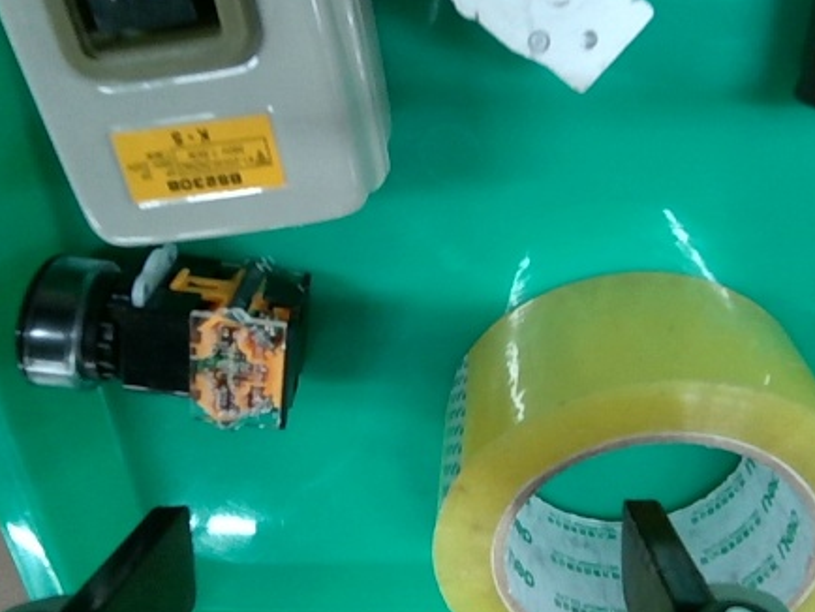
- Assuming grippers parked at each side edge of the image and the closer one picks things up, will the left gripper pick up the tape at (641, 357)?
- no
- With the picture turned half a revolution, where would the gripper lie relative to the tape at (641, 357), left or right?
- right
